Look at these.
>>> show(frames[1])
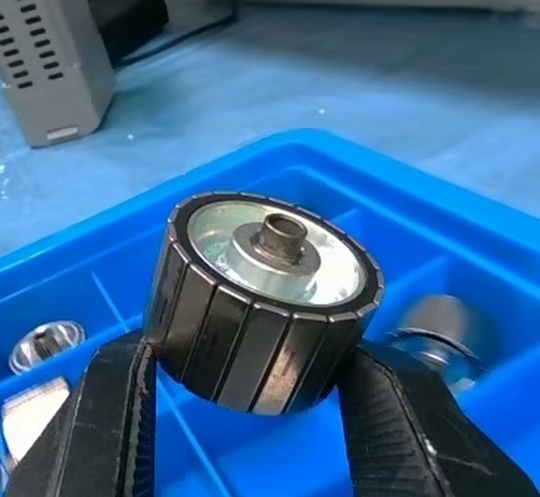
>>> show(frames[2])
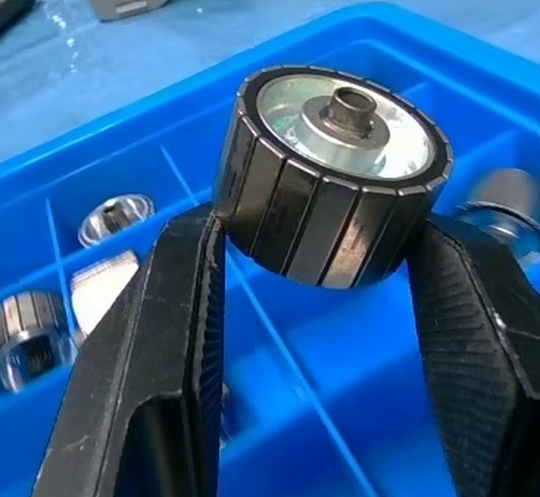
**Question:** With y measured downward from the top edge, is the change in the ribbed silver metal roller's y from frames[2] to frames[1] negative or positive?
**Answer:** positive

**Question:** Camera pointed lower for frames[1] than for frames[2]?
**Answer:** no

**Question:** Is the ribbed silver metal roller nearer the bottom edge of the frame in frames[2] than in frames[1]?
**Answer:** no

